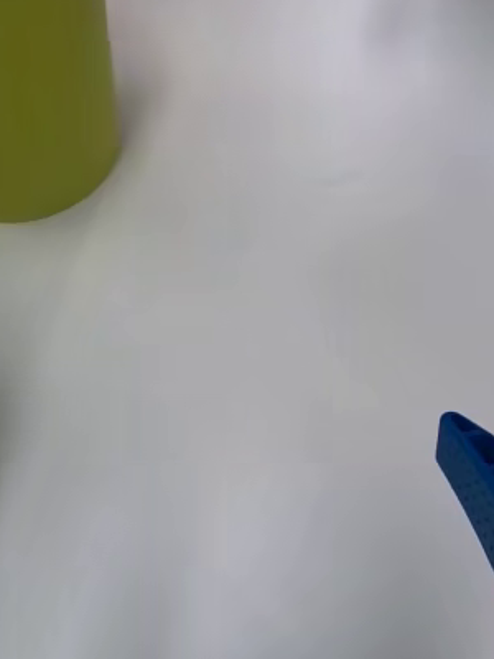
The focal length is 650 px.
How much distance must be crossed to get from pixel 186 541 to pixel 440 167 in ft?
1.081

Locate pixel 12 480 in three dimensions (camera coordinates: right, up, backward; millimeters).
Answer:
(-143, -91, -395)

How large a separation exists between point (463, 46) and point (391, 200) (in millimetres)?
192

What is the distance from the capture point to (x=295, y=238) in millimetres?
474

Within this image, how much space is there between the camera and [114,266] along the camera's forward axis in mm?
466

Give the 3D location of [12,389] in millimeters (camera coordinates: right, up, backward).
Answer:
(-155, -39, -423)

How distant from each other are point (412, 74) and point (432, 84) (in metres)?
0.020

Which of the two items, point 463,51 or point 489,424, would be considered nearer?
point 489,424

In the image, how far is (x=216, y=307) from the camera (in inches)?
17.63

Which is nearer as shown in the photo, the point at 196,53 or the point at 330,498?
the point at 330,498

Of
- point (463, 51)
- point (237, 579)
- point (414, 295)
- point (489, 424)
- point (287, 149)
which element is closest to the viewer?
point (237, 579)

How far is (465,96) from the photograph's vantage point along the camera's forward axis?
53.5 cm

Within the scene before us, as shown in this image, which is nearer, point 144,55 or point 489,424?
point 489,424

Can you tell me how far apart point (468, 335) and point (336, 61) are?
0.280 m

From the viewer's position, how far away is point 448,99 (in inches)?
21.02

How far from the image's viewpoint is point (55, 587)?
36.9cm

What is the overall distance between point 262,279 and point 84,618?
0.236m

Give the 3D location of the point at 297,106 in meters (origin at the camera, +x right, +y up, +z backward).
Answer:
(0.043, 0.190, -0.537)

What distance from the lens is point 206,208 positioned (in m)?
0.488

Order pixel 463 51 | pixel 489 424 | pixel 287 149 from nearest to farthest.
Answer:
pixel 489 424, pixel 287 149, pixel 463 51

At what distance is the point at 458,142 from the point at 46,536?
412 millimetres

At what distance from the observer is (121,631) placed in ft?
1.176

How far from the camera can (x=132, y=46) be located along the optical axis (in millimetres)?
582
